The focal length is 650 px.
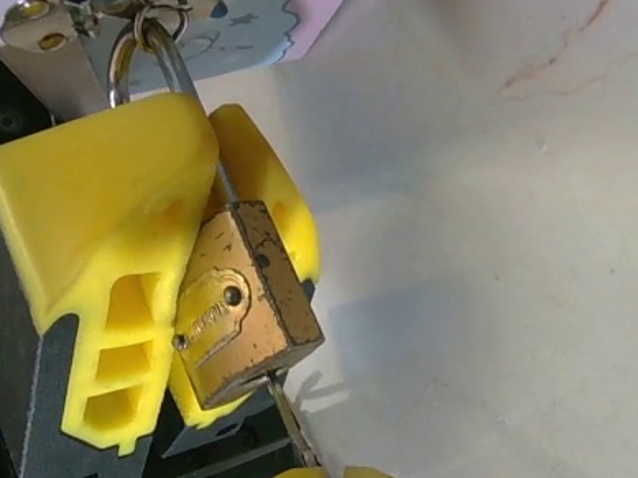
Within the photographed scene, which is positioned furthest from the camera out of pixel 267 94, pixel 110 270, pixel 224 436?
pixel 267 94

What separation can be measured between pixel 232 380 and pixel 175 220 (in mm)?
27

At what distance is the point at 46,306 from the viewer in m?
0.093

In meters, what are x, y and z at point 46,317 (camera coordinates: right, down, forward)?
(-0.040, 0.011, 0.093)

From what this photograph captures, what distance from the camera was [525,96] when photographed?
9.7 centimetres

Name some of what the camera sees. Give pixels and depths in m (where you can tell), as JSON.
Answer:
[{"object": "small brass padlock", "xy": [239, 312], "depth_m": 0.099}, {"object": "thin key", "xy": [296, 427]}]

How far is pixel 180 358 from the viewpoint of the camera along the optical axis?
0.115m

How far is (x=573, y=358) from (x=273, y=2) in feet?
0.301

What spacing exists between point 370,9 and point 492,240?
0.196ft

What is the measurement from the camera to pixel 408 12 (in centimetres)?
12.6

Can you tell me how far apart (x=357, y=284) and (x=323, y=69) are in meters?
0.070

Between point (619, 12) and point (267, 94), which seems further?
point (267, 94)

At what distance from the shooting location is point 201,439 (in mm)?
140

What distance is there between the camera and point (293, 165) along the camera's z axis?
25.1 cm

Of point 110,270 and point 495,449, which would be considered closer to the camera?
point 110,270

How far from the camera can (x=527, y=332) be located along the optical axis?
115 mm

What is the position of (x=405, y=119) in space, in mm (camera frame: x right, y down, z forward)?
(19, -26, 141)

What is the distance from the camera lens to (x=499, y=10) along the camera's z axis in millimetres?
98
